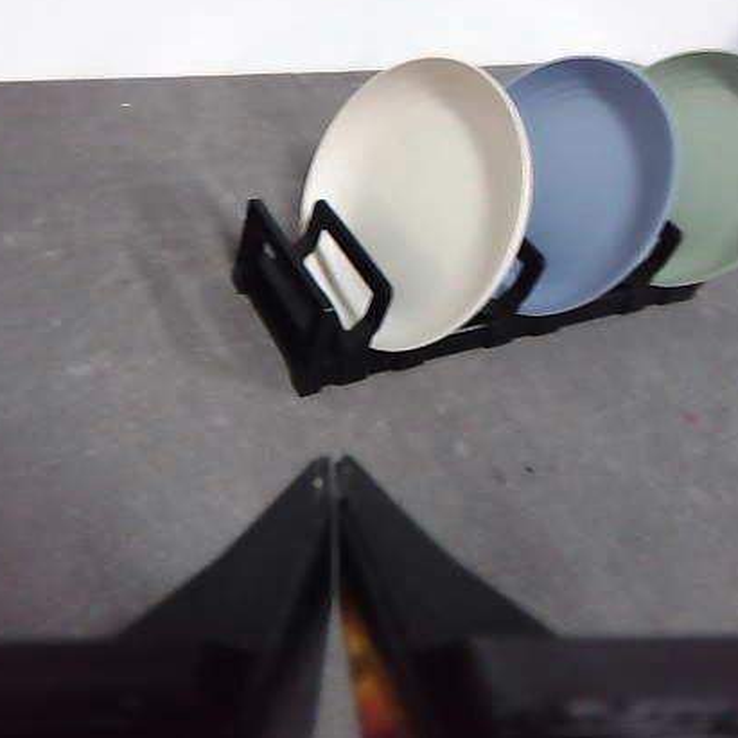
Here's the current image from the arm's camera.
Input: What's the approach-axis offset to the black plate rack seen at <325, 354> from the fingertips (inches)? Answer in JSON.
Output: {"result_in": 14.7}
